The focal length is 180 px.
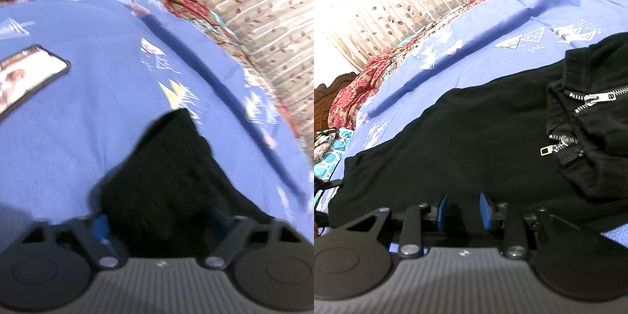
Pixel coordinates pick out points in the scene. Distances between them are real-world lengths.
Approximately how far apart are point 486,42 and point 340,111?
3.138ft

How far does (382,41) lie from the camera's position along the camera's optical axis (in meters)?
1.18

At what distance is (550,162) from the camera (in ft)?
0.42

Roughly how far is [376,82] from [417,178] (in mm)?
966

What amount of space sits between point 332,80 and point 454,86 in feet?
4.83

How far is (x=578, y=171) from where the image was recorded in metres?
0.11

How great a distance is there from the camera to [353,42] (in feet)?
3.75

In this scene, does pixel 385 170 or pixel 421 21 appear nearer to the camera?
pixel 385 170

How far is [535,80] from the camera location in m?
0.17

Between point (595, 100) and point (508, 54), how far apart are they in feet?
0.92

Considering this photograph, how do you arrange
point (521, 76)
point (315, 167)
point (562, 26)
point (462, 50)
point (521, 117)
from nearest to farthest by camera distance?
point (521, 117) < point (521, 76) < point (562, 26) < point (462, 50) < point (315, 167)

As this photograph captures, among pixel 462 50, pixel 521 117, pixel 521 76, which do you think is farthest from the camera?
pixel 462 50

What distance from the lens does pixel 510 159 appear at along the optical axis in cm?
15.6

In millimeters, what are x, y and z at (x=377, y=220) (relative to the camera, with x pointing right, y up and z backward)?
(-43, -30, -73)

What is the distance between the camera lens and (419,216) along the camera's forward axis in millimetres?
82

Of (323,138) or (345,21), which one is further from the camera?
(345,21)

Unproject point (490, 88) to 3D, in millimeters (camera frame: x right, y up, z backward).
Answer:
(25, 88, -223)

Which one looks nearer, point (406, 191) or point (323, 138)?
point (406, 191)

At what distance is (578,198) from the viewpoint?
10.0 cm

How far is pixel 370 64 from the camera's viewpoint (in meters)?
1.06

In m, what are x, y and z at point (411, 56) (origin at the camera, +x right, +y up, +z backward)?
(-0.242, 0.414, -0.639)

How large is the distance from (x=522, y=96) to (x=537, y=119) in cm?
3.7

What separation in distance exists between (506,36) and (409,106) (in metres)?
0.35
